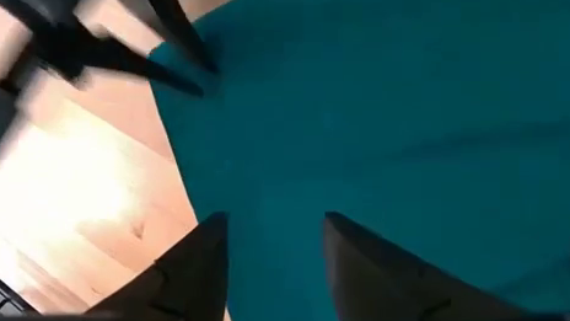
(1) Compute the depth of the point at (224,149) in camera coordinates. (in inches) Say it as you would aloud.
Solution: eleven inches
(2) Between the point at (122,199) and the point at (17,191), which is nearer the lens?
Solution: the point at (122,199)
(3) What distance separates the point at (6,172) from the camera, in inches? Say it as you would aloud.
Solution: sixteen inches
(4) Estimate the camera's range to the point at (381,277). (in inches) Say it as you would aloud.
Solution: three inches
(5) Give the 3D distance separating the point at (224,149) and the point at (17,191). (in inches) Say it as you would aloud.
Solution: eleven inches
